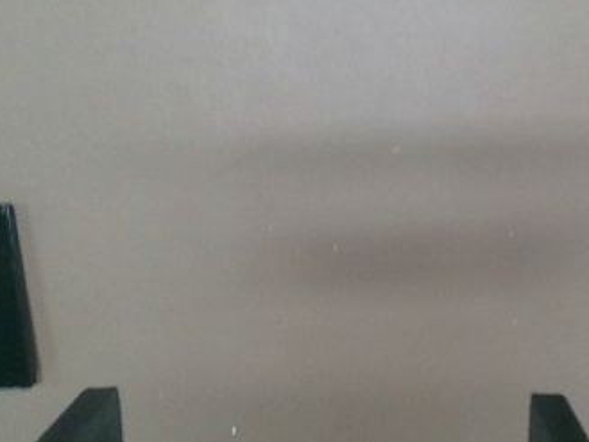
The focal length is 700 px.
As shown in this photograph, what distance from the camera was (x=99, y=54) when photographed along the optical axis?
0.560 m

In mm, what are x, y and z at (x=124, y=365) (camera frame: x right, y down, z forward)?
(-141, 120, 617)

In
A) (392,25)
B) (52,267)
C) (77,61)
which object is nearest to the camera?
(392,25)

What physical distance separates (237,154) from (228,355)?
0.170 metres

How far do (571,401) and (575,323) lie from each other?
2.73 inches

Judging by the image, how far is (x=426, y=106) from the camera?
1.763 feet

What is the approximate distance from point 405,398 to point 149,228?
10.08 inches

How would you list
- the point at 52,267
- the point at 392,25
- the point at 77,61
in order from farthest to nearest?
the point at 52,267 > the point at 77,61 > the point at 392,25

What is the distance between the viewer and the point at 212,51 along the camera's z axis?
0.548 metres

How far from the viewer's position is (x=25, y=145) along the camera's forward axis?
58.4 centimetres

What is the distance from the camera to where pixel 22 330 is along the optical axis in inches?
24.15

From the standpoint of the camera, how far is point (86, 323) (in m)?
0.612

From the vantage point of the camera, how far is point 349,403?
23.63 inches

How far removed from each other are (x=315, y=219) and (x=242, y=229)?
0.061 m

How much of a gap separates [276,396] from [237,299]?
9.0 centimetres

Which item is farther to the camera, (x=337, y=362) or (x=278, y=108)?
(x=337, y=362)

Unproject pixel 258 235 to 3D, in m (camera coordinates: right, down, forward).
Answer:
(-0.028, 0.011, 0.578)

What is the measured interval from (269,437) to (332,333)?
10.8 cm

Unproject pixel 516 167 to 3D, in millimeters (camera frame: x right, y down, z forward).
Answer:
(178, -43, 540)

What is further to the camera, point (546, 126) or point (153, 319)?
point (153, 319)

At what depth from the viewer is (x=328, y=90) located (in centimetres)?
54.4

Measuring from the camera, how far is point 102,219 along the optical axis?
59.0cm
